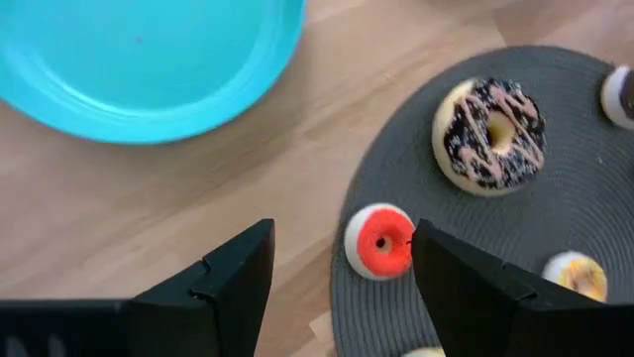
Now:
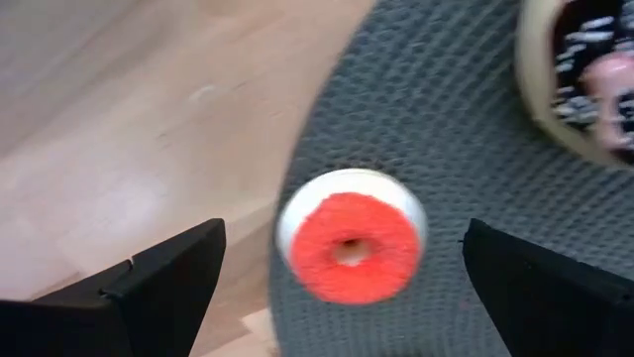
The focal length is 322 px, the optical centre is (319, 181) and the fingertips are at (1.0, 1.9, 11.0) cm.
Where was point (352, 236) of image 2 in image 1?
[384, 233]
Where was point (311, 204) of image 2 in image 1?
[364, 217]
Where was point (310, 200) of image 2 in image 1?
[363, 216]
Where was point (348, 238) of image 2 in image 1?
[383, 233]
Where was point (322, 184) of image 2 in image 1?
[366, 209]
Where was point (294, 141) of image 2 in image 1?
[344, 198]
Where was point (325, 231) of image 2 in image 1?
[372, 230]
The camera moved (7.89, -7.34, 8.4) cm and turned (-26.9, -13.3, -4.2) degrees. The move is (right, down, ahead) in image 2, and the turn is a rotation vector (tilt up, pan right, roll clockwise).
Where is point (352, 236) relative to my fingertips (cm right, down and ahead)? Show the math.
Same point in image 1: (384, 233)
Lens distortion: small
With the camera's turn undone = (384, 233) rotated by (26.9, 13.3, 4.2) degrees = (474, 84)
Shift in y = 84 - 236 = -152 px
Pixels from centre = 84 - 181 = -97 px
Depth = (focal length · move down - pixels from centre · move ahead) / shift = (322 · (-7.34) - (-97) · 8.4) / (-152) = (-2363.48 - (-814.8)) / (-152) = -1548.68 / (-152) = 10.2 cm
Right of the camera = (x - centre x) · depth / focal length = (352 - 319) · 10.2 / 322 = 1.0 cm
Down from the camera = (y - centre y) · depth / focal length = (236 - 181) · 10.2 / 322 = 1.7 cm
From the fingertips = (right, down, depth) - fingertips = (1.0, 1.7, 10.2) - (1.0, 1.9, 11.0) = (0.0, -0.2, -0.8) cm
Would the fingertips close on that exact spot? yes
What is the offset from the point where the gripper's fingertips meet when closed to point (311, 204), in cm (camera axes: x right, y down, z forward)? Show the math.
Same point in image 1: (364, 217)
Lens distortion: small
With the camera's turn undone = (364, 217) rotated by (26.9, 13.3, 4.2) degrees = (454, 64)
Shift in x = 454 - 311 = 143 px
Pixels from centre = 454 - 319 = 135 px
Depth = (focal length · move right - pixels from centre · move ahead) / shift = (322 · 7.89 - 135 · 8.4) / 143 = (2540.58 - 1134) / 143 = 1406.58 / 143 = 9.8 cm
Right of the camera = (x - centre x) · depth / focal length = (311 - 319) · 9.8 / 322 = -0.2 cm
Down from the camera = (y - centre y) · depth / focal length = (204 - 181) · 9.8 / 322 = 0.7 cm
From the fingertips = (right, down, depth) - fingertips = (-0.2, 0.7, 9.8) - (1.0, 1.9, 11.0) = (-1.2, -1.2, -1.2) cm
Would the fingertips close on that exact spot? maybe
